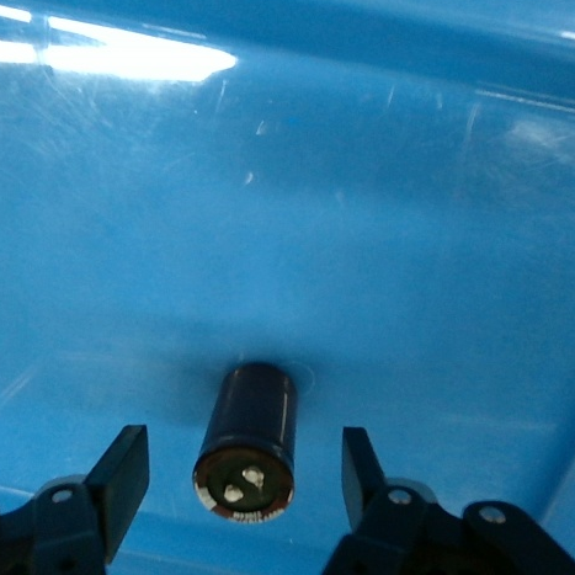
Query: Width of the capacitor please.
a) 40 mm b) 79 mm c) 28 mm d) 56 mm
Result: c
Query: How far is the capacitor from where the picture was taken?
a) 140 mm b) 201 mm
Result: a
Query: How long is the capacitor?
a) 52 mm b) 114 mm c) 546 mm d) 250 mm
Result: a
